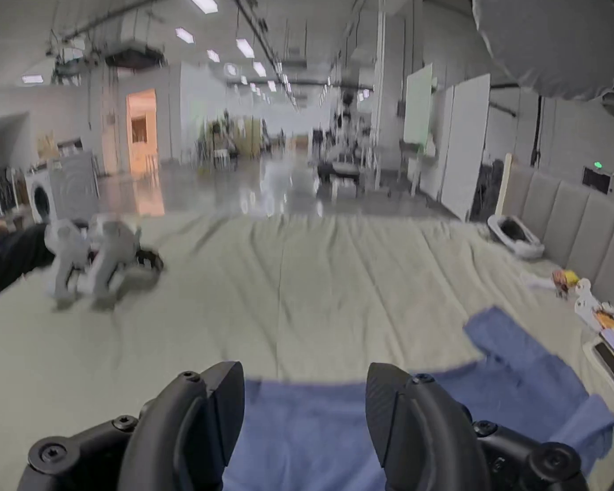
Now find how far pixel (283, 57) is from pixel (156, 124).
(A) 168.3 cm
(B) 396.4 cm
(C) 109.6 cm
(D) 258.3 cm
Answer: B
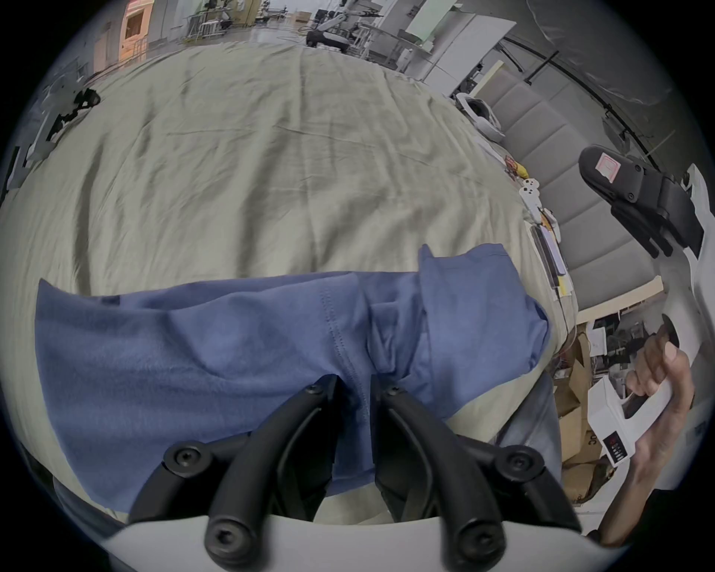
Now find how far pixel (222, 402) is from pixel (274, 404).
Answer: 3.1 cm
